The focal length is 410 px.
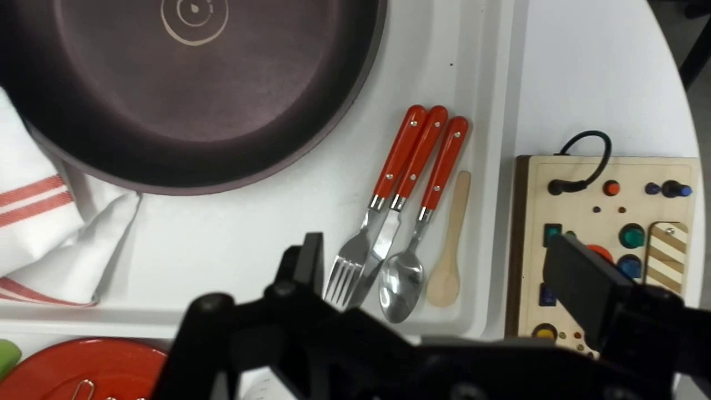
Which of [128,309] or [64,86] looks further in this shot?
[128,309]

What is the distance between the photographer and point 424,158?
35.6 centimetres

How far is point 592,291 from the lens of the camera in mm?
130

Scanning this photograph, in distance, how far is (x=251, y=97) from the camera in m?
0.358

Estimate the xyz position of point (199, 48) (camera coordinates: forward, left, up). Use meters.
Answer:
(0.350, 0.133, 0.130)

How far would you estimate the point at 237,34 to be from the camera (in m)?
0.349

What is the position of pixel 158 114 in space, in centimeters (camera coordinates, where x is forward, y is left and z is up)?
(35.6, 17.1, 7.4)

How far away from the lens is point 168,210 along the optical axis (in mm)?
370

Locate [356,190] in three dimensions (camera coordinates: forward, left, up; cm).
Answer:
(37.1, -0.3, 0.9)

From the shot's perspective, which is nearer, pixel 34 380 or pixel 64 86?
pixel 64 86

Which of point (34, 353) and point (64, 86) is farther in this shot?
point (34, 353)

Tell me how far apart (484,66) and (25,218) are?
389mm

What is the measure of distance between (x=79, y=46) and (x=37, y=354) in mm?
276

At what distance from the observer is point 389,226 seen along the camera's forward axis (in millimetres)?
370

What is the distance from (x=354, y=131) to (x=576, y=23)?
8.46 inches

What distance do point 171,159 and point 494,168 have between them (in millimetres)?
273

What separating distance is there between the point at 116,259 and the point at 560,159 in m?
0.404

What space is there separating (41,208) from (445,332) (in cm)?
35.1

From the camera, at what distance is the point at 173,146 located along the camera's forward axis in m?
0.355

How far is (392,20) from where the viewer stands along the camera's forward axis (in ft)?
1.153

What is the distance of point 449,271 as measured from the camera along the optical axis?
0.373m
